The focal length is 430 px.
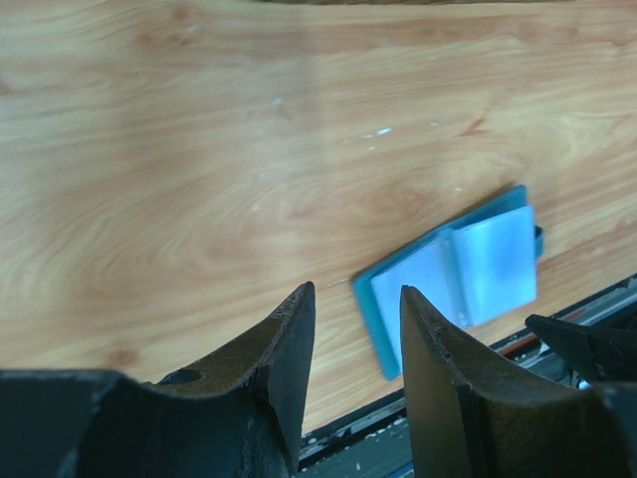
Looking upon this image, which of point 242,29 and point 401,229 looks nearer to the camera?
point 242,29

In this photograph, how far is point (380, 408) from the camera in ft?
1.172

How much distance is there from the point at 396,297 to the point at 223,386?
0.796ft

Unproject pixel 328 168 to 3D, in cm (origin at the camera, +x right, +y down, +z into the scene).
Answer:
(0.7, -4.2, 25.7)

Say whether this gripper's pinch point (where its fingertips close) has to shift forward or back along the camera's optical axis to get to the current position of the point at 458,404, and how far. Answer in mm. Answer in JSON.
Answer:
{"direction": "back", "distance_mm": 88}

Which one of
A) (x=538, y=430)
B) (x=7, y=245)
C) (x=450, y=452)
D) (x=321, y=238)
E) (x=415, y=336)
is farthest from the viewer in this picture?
(x=321, y=238)

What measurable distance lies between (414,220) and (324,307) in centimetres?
8.6

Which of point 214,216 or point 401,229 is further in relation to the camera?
point 401,229

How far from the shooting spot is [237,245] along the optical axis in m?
0.250

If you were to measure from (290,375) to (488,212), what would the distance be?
0.862 ft

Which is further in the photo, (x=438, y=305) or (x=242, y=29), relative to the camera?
(x=438, y=305)

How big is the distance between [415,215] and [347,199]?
57 millimetres

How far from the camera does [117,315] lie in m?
0.235

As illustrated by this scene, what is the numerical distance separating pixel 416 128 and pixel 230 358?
22.5cm

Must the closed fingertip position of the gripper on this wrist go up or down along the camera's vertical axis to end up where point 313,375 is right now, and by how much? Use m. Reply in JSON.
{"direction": "down", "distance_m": 0.078}

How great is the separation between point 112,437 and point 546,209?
1.276 feet

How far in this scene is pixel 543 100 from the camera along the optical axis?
0.311m

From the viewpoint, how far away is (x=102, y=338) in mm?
236

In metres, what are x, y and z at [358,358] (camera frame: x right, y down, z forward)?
(0.031, 0.089, 0.319)

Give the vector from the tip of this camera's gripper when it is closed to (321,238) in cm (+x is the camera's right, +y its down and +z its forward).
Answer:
(-1.1, -1.9, 12.2)

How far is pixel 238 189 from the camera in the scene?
9.40 inches

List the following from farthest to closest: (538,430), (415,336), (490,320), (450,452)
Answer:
(490,320)
(415,336)
(450,452)
(538,430)

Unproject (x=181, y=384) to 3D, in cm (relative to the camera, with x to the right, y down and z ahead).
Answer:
(-2.1, 2.2, 6.8)

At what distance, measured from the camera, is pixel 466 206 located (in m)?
0.313

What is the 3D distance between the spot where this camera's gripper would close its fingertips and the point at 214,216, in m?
0.117

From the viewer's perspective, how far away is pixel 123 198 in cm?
21.7

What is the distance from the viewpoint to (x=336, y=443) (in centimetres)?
34.7
